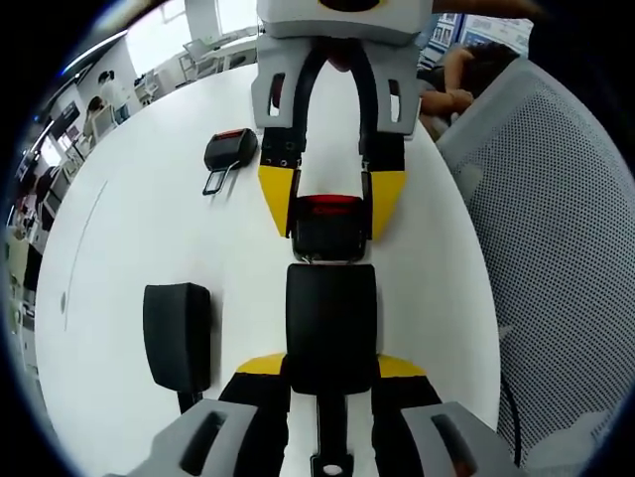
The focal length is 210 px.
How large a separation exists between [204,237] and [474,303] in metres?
0.242

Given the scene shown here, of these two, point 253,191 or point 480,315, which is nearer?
point 480,315

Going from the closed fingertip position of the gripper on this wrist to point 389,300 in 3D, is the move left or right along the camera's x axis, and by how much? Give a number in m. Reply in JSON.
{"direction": "right", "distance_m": 0.041}

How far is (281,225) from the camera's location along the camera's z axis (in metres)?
0.140

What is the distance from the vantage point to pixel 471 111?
6.13 inches

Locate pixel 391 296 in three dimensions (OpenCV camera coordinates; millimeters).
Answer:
(47, 31, 146)

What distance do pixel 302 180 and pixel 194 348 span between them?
0.545 ft

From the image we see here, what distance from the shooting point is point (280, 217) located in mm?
136

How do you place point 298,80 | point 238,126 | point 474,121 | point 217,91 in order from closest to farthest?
point 298,80 → point 474,121 → point 238,126 → point 217,91

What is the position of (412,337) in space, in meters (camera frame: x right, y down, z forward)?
(0.061, 0.060, 0.135)

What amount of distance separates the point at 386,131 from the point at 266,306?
14.0cm

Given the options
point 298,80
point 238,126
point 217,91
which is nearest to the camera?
point 298,80

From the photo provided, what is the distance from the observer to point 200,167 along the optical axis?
7.98 inches

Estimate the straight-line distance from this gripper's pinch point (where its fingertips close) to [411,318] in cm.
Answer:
6.4

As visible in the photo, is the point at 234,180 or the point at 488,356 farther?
the point at 234,180

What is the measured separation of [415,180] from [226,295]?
0.663ft

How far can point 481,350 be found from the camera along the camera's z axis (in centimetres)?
12.7

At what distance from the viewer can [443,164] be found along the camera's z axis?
20.3 cm

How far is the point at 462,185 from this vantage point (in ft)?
0.677

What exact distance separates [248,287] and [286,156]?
0.096m

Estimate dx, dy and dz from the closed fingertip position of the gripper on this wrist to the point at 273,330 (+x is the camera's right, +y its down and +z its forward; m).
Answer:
(-0.041, -0.006, 0.021)

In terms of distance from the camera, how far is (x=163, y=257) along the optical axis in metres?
0.158

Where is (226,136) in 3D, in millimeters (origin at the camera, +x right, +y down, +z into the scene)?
(-109, -127, 183)

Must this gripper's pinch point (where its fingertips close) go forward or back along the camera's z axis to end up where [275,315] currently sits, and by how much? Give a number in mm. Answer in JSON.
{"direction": "forward", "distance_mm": 25}

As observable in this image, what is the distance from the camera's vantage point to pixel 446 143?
204mm

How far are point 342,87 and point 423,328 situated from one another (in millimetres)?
379

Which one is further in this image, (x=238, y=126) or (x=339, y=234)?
(x=238, y=126)
